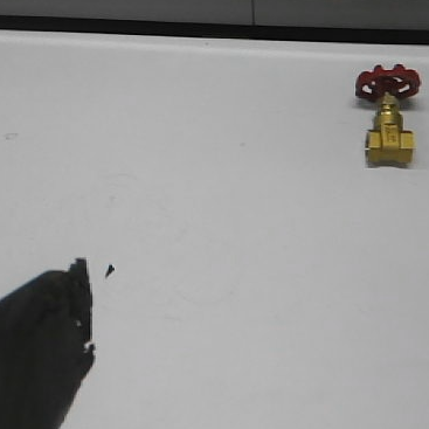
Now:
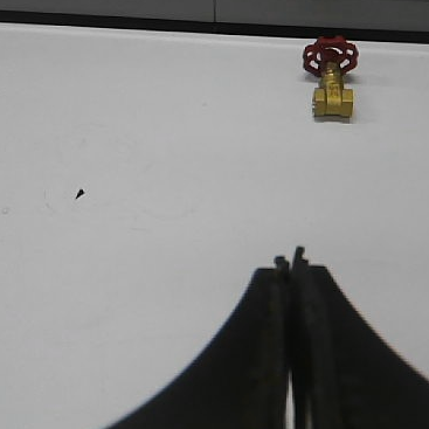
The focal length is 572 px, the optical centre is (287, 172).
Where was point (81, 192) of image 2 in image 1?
[111, 268]
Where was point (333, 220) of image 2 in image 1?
[389, 309]
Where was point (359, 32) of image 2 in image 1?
[423, 34]
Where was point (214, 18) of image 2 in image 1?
[253, 21]
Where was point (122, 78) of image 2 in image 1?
[151, 109]
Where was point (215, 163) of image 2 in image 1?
[257, 228]
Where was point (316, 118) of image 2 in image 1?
[369, 164]
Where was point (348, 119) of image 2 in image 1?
[407, 165]
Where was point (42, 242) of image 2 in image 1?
hidden
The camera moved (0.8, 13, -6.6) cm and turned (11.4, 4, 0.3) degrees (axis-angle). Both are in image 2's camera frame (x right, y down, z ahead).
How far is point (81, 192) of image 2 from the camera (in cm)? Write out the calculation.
Same point in image 1: (111, 268)
Lens distortion: small
Corrected for the turn = (111, 268) rotated by (-11.4, -4, -0.3) degrees = (55, 396)
Shift in y = 396 − 192 = 204 px
Pixels from centre = 396 − 172 = 224 px
Depth = (focal length × move down − pixels from centre × move ahead) / shift = (572 × 13 − 224 × (-6.6)) / 204 = (7436 − (-1478.4)) / 204 = 8914.4 / 204 = 43.7 cm
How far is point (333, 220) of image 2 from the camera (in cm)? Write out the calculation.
Same point in image 1: (389, 309)
Lens distortion: small
Corrected for the turn = (389, 309) rotated by (-11.4, -4, -0.3) degrees = (355, 434)
Shift in y = 434 − 220 = 214 px
Pixels from centre = 434 − 172 = 262 px
Depth = (focal length × move down − pixels from centre × move ahead) / shift = (572 × 13 − 262 × (-6.6)) / 214 = (7436 − (-1729.2)) / 214 = 9165.2 / 214 = 42.8 cm
